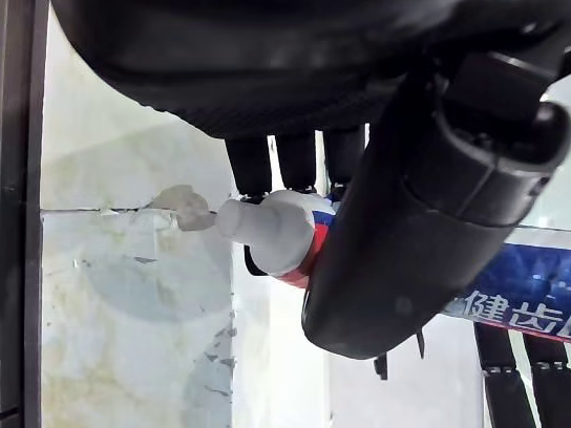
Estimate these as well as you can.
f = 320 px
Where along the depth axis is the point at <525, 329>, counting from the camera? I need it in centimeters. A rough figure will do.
9 centimeters

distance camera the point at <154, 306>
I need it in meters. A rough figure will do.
0.22 meters

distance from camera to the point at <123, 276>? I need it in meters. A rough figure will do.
0.23 meters

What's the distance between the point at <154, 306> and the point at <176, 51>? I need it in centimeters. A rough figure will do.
20 centimeters

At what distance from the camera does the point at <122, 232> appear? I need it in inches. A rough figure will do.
9 inches

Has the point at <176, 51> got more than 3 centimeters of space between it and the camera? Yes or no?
Yes

